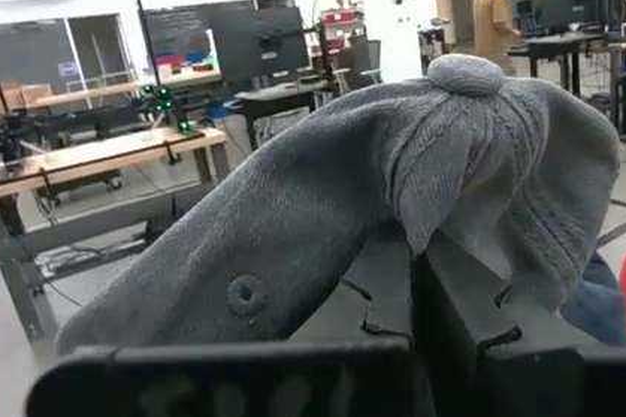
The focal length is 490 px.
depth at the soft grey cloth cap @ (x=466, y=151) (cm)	10.6
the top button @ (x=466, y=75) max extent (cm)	1.8
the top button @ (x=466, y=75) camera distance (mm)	112
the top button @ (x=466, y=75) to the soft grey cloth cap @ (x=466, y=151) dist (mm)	19
